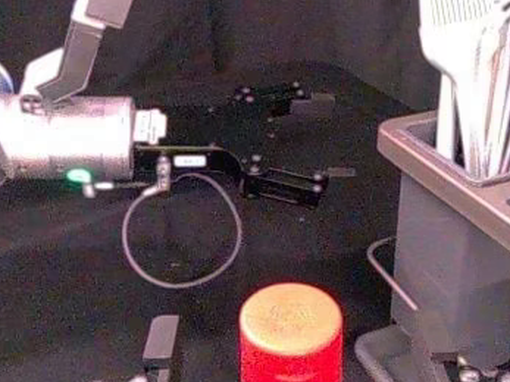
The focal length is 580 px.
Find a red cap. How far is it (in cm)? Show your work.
Location: (290, 322)
Edge pixels: (241, 348), (341, 348)
Apparent size = 341 − 241 = 100 px
True size ≈ 2.7 cm
Distance from the camera = focal length × true size ÷ apparent size = 580 × 2.7 ÷ 100 = 15.7 cm
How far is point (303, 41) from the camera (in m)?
0.907
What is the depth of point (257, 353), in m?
0.151
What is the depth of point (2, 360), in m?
0.373
